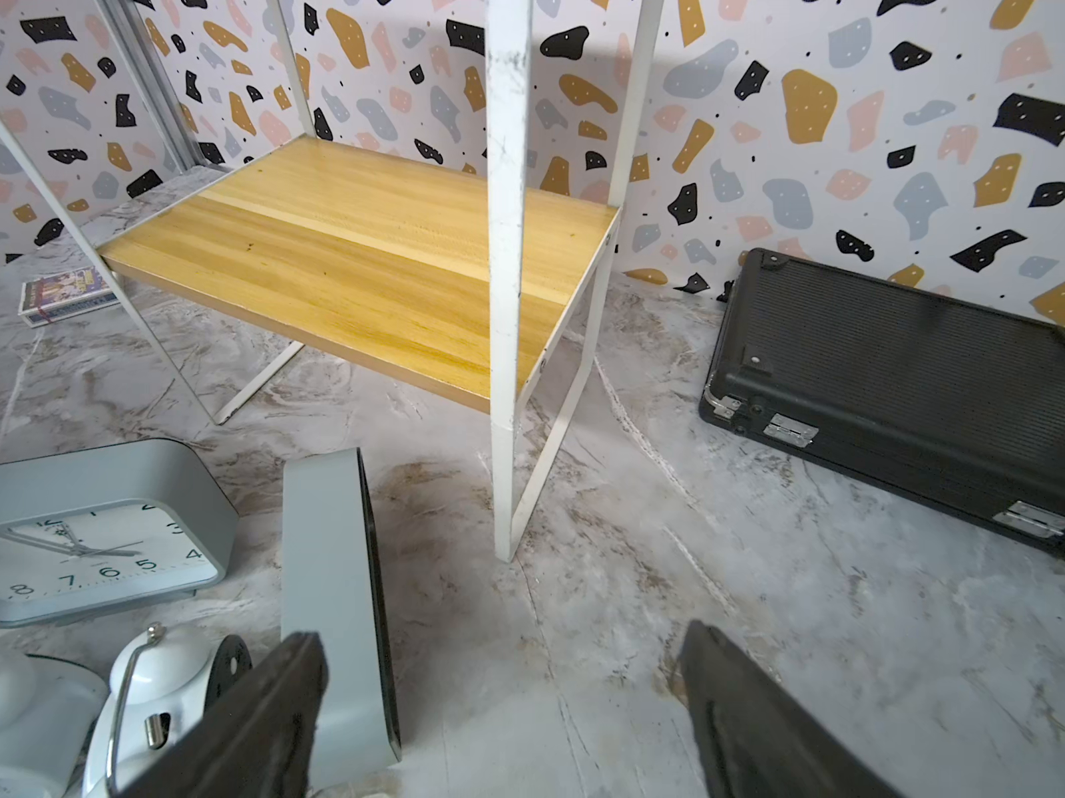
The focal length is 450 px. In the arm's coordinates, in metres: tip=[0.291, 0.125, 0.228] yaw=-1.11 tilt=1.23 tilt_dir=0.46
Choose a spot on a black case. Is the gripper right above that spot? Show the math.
Black case: pixel (960, 403)
Going straight down, the gripper lands at: (504, 777)
Offset right in the image ≈ 0.351 m
Offset up in the image ≈ 0.210 m
Image right, in the arm's axes = (cos(yaw), sin(yaw)) = (cos(-1.11), sin(-1.11)) = (0.445, -0.896)
Image up, in the arm's axes = (-sin(yaw), cos(yaw)) = (0.896, 0.445)
Move = offset right × image right + offset up × image up = 0.351 × (0.445, -0.896) + 0.210 × (0.896, 0.445) = (0.344, -0.221) m
Goal = tip + move = (0.291, 0.125) + (0.344, -0.221) = (0.635, -0.096) m
Length of the move = √(0.344² + (-0.221)²) = 0.409 m
Lined up (within 0.02 m)? 0.409 ≥ 0.02, so no
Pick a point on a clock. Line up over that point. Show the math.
Clock: pixel (63, 536)
Going straight down, the gripper lands at: (504, 777)
Offset right in the image ≈ -0.265 m
Offset up in the image ≈ 0.097 m
Image right, in the arm's axes = (cos(yaw), sin(yaw)) = (cos(-1.11), sin(-1.11)) = (0.445, -0.896)
Image up, in the arm's axes = (-sin(yaw), cos(yaw)) = (0.896, 0.445)
Move = offset right × image right + offset up × image up = -0.265 × (0.445, -0.896) + 0.097 × (0.896, 0.445) = (-0.031, 0.281) m
Goal = tip + move = (0.291, 0.125) + (-0.031, 0.281) = (0.260, 0.406) m
Length of the move = √((-0.031)² + 0.281²) = 0.283 m
Lined up before the move (within 0.02 m)? 0.283 ≥ 0.02, so no
